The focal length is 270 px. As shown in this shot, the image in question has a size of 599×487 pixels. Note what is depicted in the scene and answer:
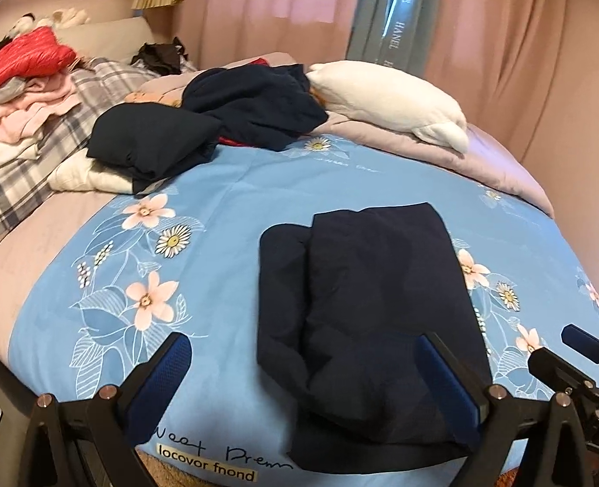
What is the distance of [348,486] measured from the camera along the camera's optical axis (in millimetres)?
166

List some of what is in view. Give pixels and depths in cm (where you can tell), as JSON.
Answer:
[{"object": "blue floral quilt", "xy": [218, 243], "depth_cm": 37.4}, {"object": "navy garment", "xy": [371, 313]}]

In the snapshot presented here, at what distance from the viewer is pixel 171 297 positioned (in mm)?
296

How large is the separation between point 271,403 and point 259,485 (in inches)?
3.46

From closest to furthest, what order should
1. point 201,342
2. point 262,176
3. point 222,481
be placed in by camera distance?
point 222,481, point 201,342, point 262,176

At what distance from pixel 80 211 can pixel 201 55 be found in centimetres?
121.3

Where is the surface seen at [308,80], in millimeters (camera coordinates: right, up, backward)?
(23, 467, -666)

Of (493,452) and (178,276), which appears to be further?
(178,276)

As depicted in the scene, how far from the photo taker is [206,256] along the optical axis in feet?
1.163

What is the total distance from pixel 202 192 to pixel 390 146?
0.542m

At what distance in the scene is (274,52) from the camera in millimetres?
1115

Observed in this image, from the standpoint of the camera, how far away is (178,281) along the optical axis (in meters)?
0.316

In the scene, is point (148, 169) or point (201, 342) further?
point (148, 169)

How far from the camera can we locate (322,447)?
0.605ft

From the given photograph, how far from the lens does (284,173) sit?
54.6cm

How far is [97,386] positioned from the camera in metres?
0.193

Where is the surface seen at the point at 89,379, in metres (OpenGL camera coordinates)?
(-0.231, -0.142, -0.195)

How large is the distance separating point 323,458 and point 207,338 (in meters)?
0.171
